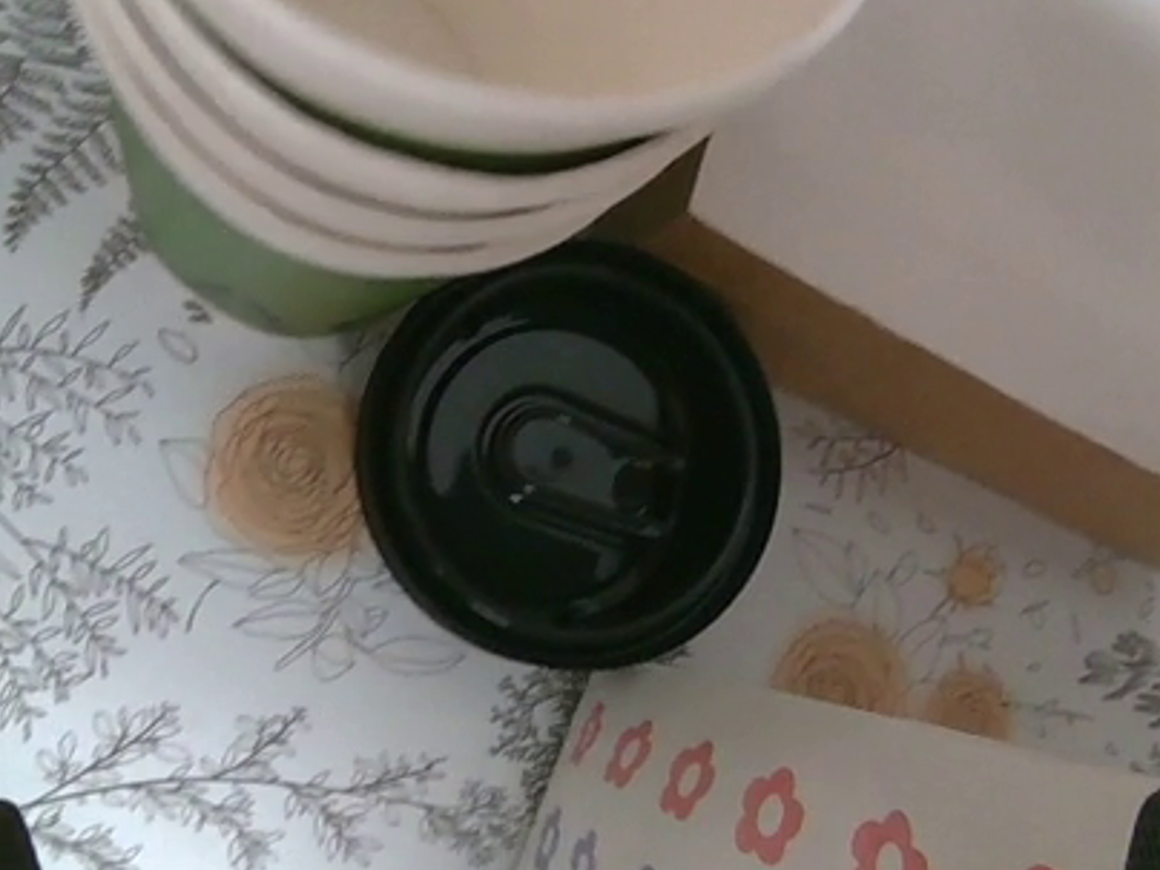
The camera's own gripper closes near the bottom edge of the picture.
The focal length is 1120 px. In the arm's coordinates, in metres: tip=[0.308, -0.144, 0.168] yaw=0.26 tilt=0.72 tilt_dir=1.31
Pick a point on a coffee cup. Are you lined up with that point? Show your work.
Coffee cup: at (277, 222)
Spot straight below the gripper: (277, 714)
Error right in the image ≈ -0.019 m
Error up in the image ≈ 0.069 m
Image right, in the arm's axes = (cos(yaw), sin(yaw)) = (cos(0.26), sin(0.26)) = (0.966, 0.257)
Image up, in the arm's axes = (-sin(yaw), cos(yaw)) = (-0.257, 0.966)
Move = error right × image right + error up × image up = -0.019 × (0.966, 0.257) + 0.069 × (-0.257, 0.966) = (-0.036, 0.062) m
Target = tip + move = (0.308, -0.144) + (-0.036, 0.062) = (0.272, -0.082) m
Length of the move = √((-0.036)² + 0.062²) = 0.072 m
Lined up (within 0.02 m)? 0.072 ≥ 0.02, so no
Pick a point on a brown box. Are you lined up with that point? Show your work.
Brown box: at (1009, 406)
Spot straight below the gripper: (277, 714)
Error right in the image ≈ 0.152 m
Error up in the image ≈ 0.065 m
Image right, in the arm's axes = (cos(yaw), sin(yaw)) = (cos(0.26), sin(0.26)) = (0.966, 0.257)
Image up, in the arm's axes = (-sin(yaw), cos(yaw)) = (-0.257, 0.966)
Move = error right × image right + error up × image up = 0.152 × (0.966, 0.257) + 0.065 × (-0.257, 0.966) = (0.130, 0.102) m
Target = tip + move = (0.308, -0.144) + (0.130, 0.102) = (0.438, -0.042) m
Length of the move = √(0.130² + 0.102²) = 0.165 m
Lined up (within 0.02 m)? 0.165 ≥ 0.02, so no
